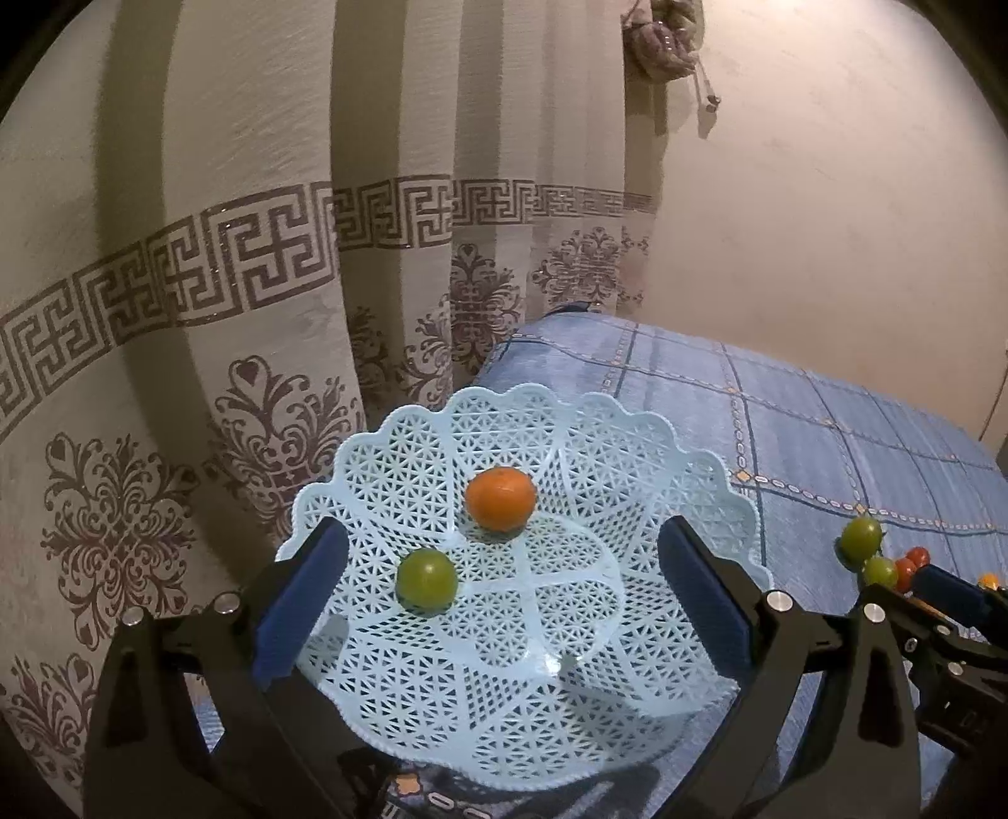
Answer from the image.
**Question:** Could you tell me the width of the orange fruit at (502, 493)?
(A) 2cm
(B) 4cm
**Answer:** B

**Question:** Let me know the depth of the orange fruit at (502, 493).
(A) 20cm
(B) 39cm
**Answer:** A

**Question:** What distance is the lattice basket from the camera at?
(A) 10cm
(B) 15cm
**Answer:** B

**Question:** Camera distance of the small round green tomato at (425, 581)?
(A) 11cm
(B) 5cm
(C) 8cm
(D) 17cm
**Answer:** D

